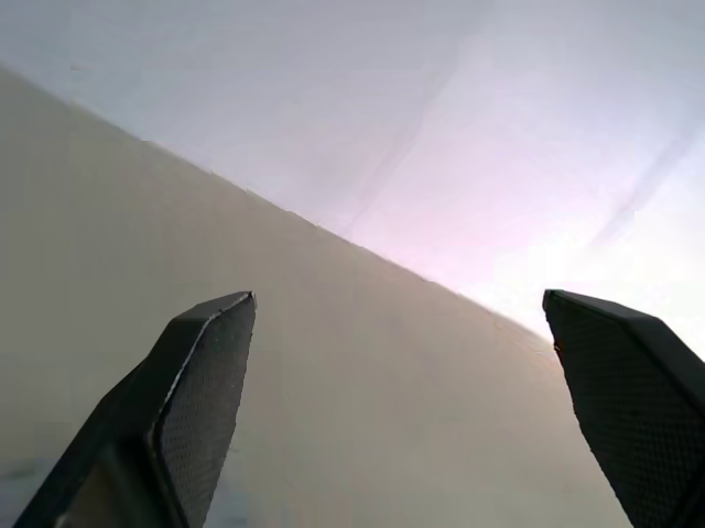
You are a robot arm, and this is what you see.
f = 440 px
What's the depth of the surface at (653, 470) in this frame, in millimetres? 68
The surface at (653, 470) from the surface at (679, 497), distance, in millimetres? 7
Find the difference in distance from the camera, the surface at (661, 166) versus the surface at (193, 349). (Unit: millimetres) 587
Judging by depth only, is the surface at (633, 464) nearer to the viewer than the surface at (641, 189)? yes
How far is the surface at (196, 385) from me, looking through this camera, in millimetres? 69
